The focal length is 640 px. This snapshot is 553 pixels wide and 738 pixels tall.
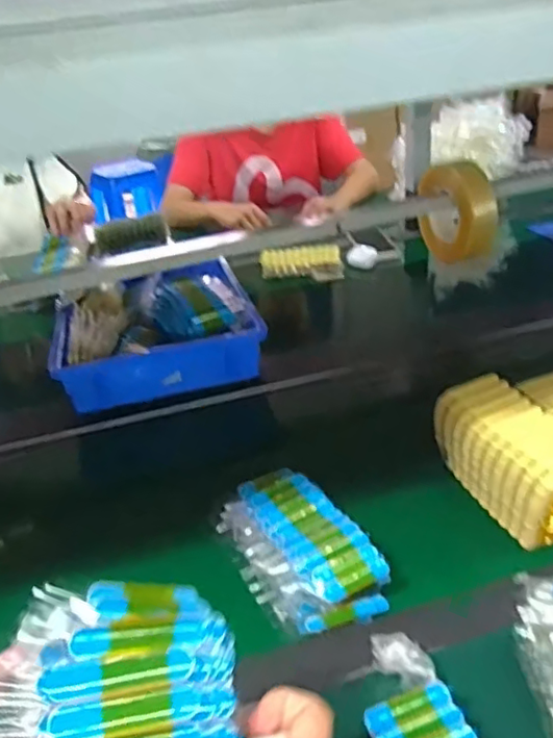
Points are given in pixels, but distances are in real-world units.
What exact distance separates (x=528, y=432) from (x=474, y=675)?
0.231m

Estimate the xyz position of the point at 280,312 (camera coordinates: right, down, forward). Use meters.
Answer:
(0.012, -0.163, 1.839)

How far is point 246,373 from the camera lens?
0.892 m

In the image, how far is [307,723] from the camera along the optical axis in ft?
1.008

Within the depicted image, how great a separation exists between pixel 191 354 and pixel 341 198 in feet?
2.770

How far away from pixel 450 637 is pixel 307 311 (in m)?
1.344

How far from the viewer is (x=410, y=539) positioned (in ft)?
2.172

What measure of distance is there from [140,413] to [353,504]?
331mm

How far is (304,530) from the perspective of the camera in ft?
1.983

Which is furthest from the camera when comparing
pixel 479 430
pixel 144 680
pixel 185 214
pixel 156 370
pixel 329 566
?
pixel 185 214

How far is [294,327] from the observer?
1834 mm

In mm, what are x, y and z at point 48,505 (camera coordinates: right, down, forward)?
(-334, 199, 929)

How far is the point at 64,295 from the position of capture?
1.036 metres

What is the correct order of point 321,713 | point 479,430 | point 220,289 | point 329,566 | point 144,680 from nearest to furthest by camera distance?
1. point 144,680
2. point 321,713
3. point 329,566
4. point 479,430
5. point 220,289

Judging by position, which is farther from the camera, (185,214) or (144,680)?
(185,214)

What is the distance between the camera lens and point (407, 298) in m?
1.505

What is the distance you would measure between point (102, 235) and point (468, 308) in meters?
0.882

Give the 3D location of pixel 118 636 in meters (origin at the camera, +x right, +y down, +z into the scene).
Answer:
(-0.072, 0.121, 0.289)

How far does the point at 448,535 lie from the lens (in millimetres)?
668

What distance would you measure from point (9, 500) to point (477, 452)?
2.062 ft

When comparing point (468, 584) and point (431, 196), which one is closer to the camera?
point (468, 584)

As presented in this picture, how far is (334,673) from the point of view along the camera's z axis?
498 mm
